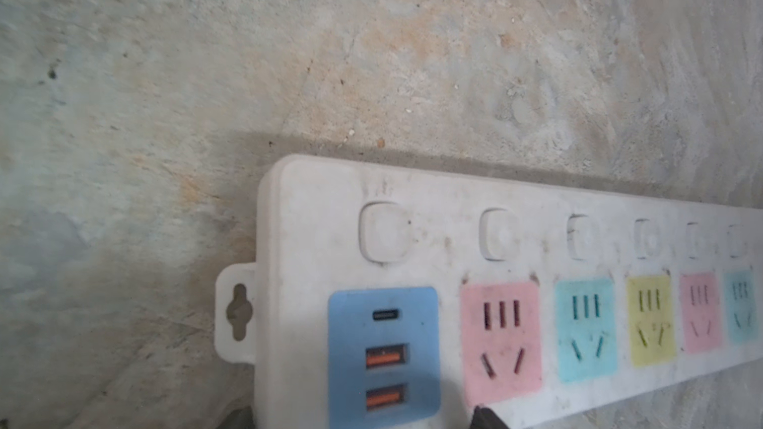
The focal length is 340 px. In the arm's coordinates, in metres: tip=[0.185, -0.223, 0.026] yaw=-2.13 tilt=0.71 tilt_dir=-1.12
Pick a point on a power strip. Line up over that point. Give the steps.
Power strip: at (441, 293)
Spot straight below the gripper: (360, 426)
Gap right in the picture ≈ 0.022 m
Gap up in the picture ≈ 0.034 m
Picture right, in the arm's axes = (cos(yaw), sin(yaw)) = (cos(-2.13), sin(-2.13)) = (-0.531, -0.848)
Picture up, in the arm's axes = (-sin(yaw), cos(yaw)) = (0.848, -0.531)
Move = gap right × picture right + gap up × picture up = 0.022 × (-0.531, -0.848) + 0.034 × (0.848, -0.531) = (0.017, -0.037) m
New position = tip + move = (0.185, -0.223) + (0.017, -0.037) = (0.202, -0.260) m
Distance to move = √(0.017² + (-0.037)²) = 0.041 m
Lined up already (within 0.02 m)? 0.041 ≥ 0.02, so no
